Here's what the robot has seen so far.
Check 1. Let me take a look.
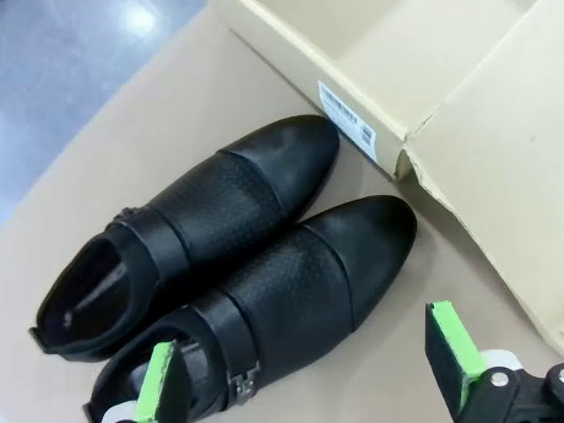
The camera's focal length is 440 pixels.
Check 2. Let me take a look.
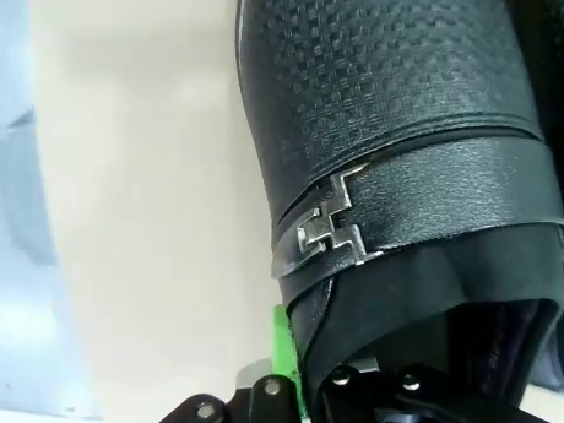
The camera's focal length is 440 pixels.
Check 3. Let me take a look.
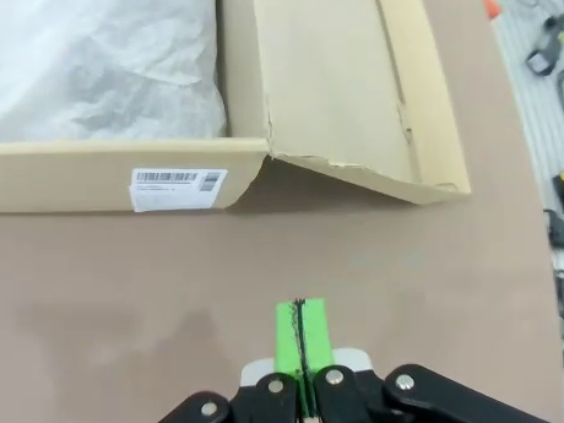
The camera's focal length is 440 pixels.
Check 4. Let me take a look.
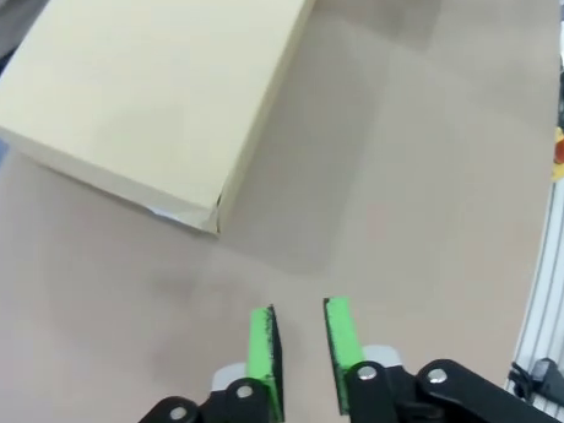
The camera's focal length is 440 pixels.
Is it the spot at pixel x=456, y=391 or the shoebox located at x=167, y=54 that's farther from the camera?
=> The shoebox located at x=167, y=54
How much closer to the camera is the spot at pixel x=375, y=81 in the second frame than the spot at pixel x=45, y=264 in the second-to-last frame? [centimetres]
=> 15.7 cm
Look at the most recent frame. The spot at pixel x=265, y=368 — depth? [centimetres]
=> ~11.0 cm
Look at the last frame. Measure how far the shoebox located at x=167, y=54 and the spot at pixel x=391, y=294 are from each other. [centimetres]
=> ~30.6 cm
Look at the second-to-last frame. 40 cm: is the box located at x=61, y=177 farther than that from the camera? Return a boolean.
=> False
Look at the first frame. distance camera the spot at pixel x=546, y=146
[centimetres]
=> ~24.5 cm
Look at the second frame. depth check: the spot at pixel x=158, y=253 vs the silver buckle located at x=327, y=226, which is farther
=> The spot at pixel x=158, y=253
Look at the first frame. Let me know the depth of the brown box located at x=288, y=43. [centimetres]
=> ~25.2 cm
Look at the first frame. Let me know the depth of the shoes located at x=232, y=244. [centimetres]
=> ~30.4 cm
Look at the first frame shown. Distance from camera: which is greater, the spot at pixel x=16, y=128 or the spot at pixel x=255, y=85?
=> The spot at pixel x=16, y=128
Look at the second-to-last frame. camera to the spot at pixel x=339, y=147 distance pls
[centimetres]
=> ~26.9 cm
